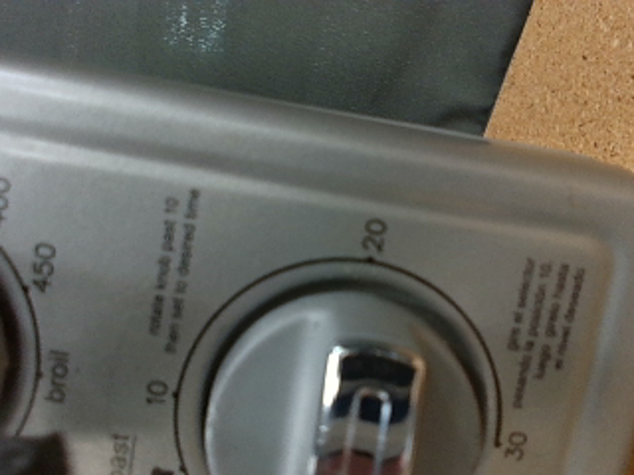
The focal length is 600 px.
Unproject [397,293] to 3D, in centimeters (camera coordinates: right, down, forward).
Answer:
(0.9, 0.7, 7.9)

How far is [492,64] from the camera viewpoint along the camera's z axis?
1.053ft

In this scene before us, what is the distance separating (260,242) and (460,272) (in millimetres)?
26

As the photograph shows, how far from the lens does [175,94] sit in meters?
0.08

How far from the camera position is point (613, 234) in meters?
0.08

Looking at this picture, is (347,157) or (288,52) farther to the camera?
(288,52)

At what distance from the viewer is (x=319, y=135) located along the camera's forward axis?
0.08m

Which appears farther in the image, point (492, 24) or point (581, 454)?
point (492, 24)

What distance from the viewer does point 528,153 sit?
81 mm

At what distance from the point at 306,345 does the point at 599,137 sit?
194mm

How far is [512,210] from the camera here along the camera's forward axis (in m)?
0.08

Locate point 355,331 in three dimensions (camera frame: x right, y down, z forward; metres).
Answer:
(0.003, 0.012, 0.073)

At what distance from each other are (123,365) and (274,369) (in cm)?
2.0

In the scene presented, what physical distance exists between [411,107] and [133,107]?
0.888ft

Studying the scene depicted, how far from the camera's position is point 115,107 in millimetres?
75

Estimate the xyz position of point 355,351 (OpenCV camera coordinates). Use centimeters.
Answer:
(0.3, 1.3, 7.0)

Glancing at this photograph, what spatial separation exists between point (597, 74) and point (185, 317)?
0.21 metres

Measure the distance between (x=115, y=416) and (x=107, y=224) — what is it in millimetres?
25

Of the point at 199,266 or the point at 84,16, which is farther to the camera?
the point at 84,16

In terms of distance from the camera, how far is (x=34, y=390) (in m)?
0.08

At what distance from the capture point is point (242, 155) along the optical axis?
75 millimetres
